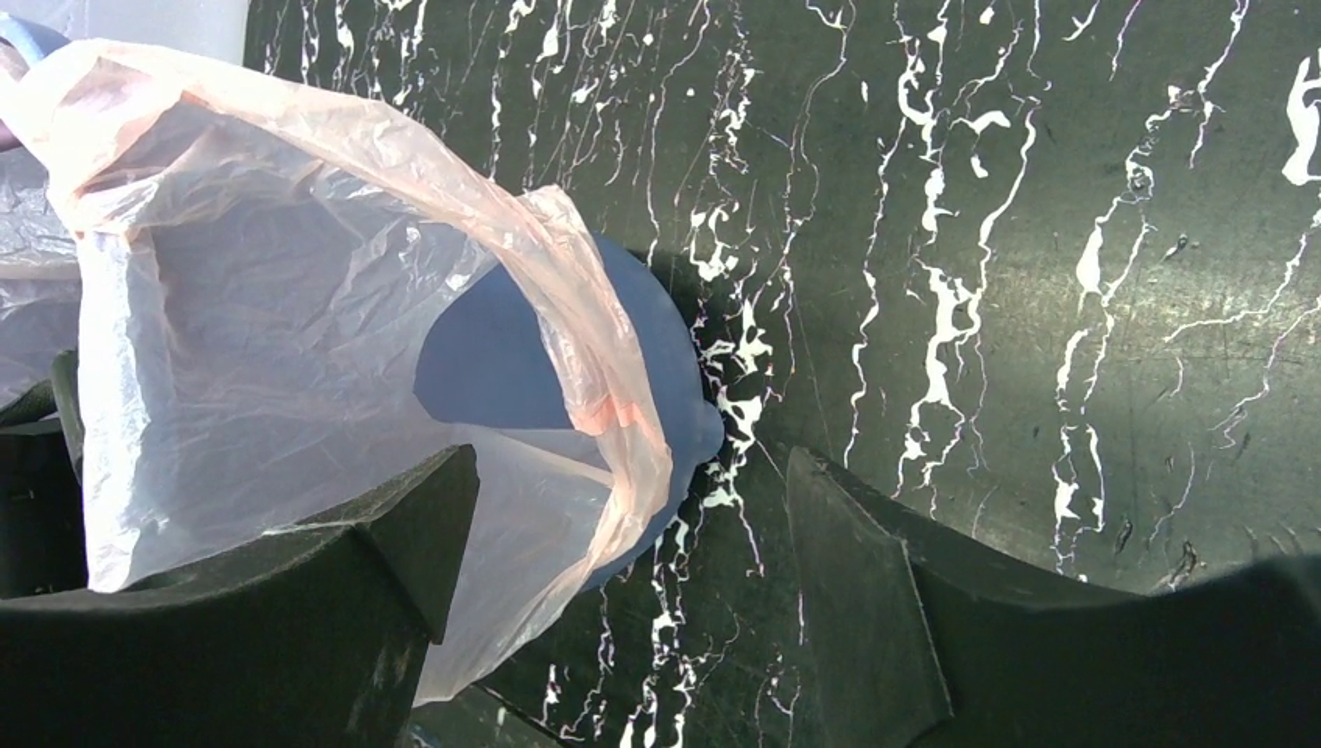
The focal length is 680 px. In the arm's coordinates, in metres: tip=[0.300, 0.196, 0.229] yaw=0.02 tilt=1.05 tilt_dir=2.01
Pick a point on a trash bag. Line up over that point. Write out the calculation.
Trash bag: at (287, 226)
Where the gripper would land: (894, 433)
Offset right in the image ≈ -0.079 m
Offset up in the image ≈ 0.057 m
Image right, in the arm's axes = (cos(yaw), sin(yaw)) = (cos(0.02), sin(0.02)) = (1.000, 0.020)
Image up, in the arm's axes = (-sin(yaw), cos(yaw)) = (-0.020, 1.000)
Move = offset right · image right + offset up · image up = -0.079 · (1.000, 0.020) + 0.057 · (-0.020, 1.000) = (-0.080, 0.055) m
Goal = tip + move = (0.300, 0.196) + (-0.080, 0.055) = (0.220, 0.251) m
Length of the move = √((-0.080)² + 0.055²) = 0.097 m
Lined up already (within 0.02 m)? 0.097 ≥ 0.02, so no
